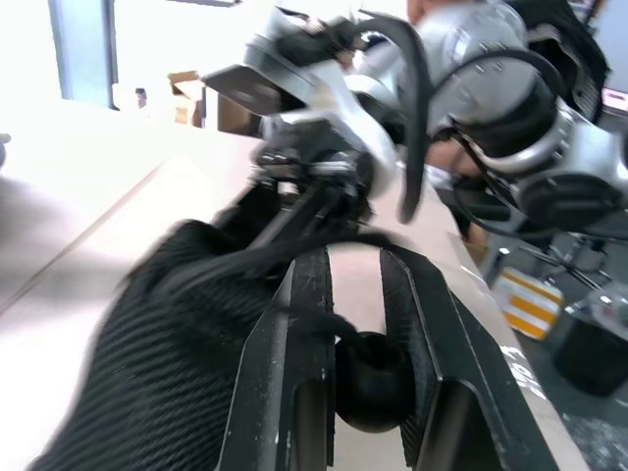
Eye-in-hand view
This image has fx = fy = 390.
1. Distance from the surface at (75, 234) to the surface at (242, 318) (millimetres)? Answer in a sentence.
That's roughly 318 millimetres.
2. From the camera, how far is the surface at (357, 184) (millimetres)? Answer in a sentence.
I'd estimate 171 millimetres.
3. depth of the surface at (265, 179)
[millimetres] Tell me briefly.
About 177 millimetres from the camera.
4. please estimate depth for the surface at (439, 28)
[millimetres] Tell me briefly.
221 millimetres from the camera.
5. Can you tell if the surface at (266, 170) is more than 400 millimetres away from the camera? Return a boolean.
false
